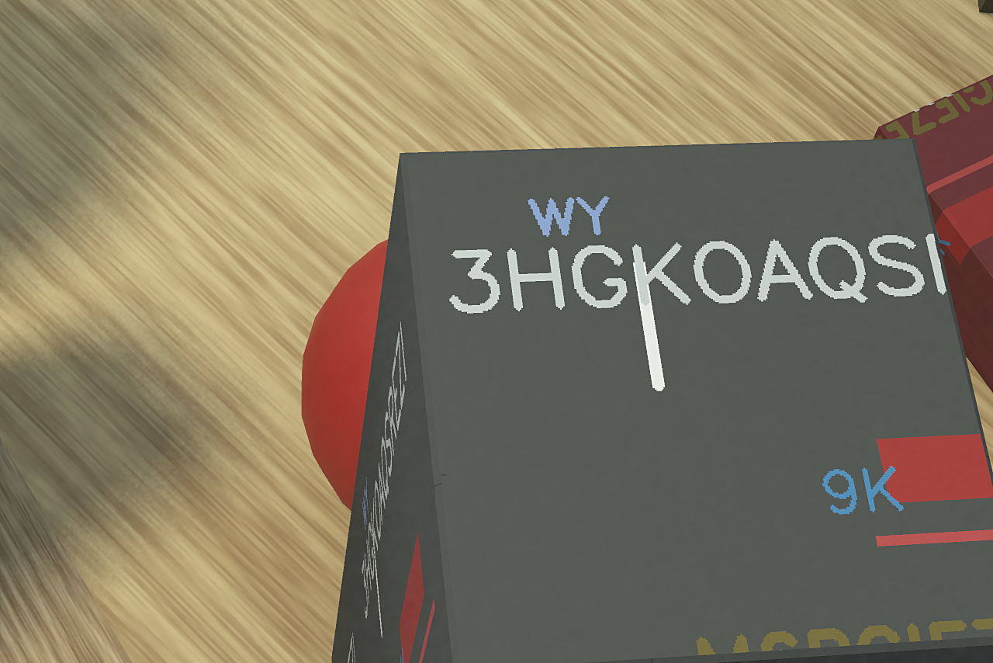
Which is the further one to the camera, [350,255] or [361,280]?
[350,255]

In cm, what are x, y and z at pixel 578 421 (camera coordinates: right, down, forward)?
(1.0, 1.1, 27.6)

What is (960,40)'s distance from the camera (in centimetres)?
55.7

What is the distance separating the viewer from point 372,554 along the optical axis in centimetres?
35.6

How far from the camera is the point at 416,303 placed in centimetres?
28.2

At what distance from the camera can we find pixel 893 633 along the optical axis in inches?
10.50

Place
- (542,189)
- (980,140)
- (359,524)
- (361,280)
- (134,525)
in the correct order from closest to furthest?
(542,189) → (359,524) → (361,280) → (134,525) → (980,140)

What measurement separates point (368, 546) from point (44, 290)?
6.30 inches

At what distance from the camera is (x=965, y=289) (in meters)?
0.50

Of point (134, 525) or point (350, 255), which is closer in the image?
point (134, 525)

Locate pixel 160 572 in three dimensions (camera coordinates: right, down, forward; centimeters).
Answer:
(-7.1, 5.1, 46.4)

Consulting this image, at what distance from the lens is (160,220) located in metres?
0.51

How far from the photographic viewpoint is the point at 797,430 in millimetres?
279

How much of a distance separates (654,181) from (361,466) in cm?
9.7

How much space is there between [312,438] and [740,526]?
0.19 metres

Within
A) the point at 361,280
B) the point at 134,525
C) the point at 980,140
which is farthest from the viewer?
the point at 980,140

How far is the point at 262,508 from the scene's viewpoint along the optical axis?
47.4cm

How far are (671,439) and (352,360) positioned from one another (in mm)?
163

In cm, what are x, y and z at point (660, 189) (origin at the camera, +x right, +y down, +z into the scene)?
(2.2, -1.9, 29.4)

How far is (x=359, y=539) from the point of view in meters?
0.38

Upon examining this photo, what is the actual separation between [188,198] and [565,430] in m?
0.25

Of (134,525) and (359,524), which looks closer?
(359,524)

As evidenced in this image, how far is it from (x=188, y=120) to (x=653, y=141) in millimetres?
111
